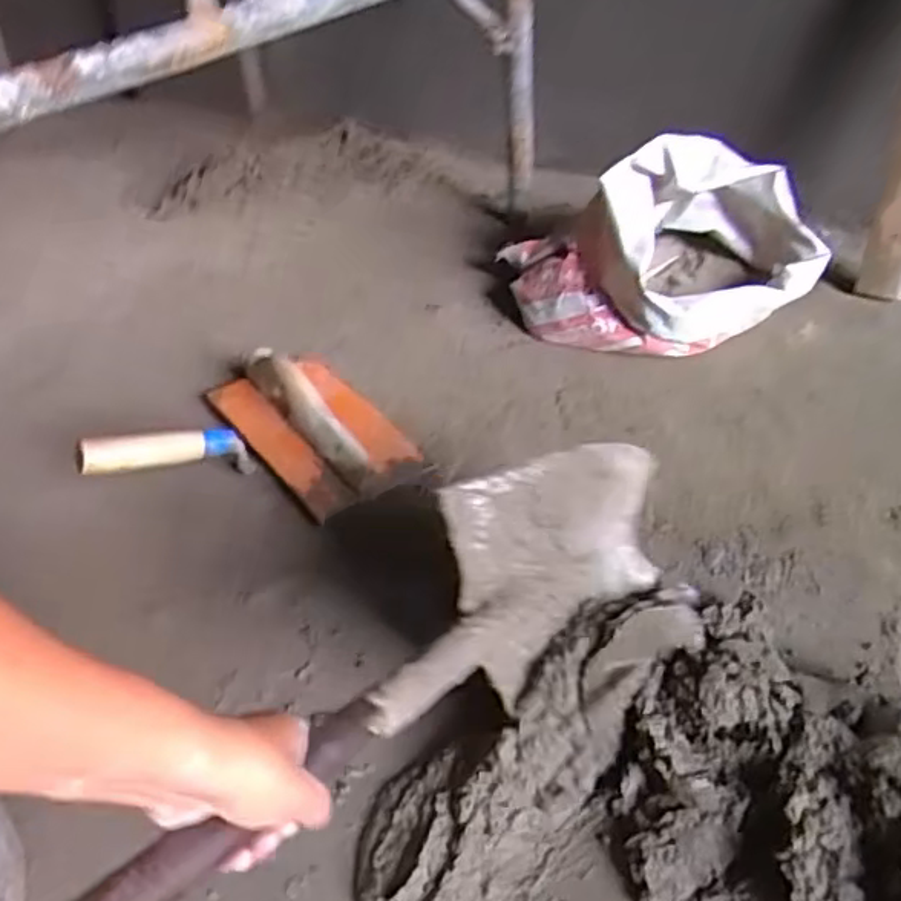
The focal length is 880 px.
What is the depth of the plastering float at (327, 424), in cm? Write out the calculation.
Endpoints: (249, 357), (375, 496)
True span ≈ 23.9 cm
Span in the image = √((375 - 249)² + (496 - 357)²) = 188 px
Distance = focal length · true span / span in the image = 880 · 23.9 / 188 = 111.9 cm
